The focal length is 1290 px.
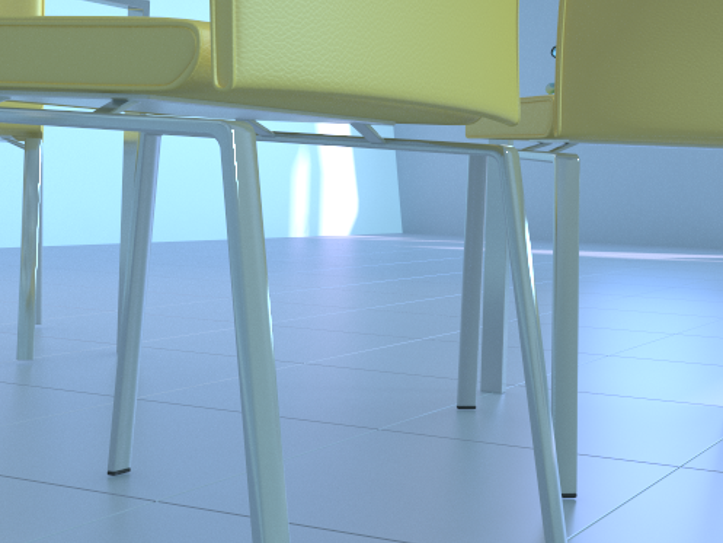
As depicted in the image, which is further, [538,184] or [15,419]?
[538,184]

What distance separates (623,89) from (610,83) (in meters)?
0.01

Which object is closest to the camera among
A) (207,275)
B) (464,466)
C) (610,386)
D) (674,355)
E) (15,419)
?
(464,466)

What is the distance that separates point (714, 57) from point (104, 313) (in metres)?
1.71

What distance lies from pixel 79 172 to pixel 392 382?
341cm

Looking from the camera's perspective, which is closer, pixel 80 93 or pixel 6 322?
pixel 80 93

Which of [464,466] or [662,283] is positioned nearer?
[464,466]

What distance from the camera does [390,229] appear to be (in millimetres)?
6882

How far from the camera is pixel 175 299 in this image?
9.78ft

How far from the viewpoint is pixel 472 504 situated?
115 centimetres

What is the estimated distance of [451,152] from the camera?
1.02 m

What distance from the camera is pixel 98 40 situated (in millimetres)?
755

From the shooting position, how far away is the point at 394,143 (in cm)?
105

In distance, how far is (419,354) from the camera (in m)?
2.13

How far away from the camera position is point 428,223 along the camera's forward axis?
690cm

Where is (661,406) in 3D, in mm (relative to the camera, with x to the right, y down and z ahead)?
(390, 176, 1666)

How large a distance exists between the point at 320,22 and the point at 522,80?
234 inches

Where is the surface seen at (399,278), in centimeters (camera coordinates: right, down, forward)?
(11, 2, 374)

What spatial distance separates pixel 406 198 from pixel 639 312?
410cm

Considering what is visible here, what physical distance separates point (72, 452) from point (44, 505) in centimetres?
22

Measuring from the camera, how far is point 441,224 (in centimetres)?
686

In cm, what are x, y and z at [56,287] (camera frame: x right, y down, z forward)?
(-73, 3, 321)

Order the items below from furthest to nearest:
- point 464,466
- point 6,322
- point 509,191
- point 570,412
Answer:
1. point 6,322
2. point 464,466
3. point 570,412
4. point 509,191
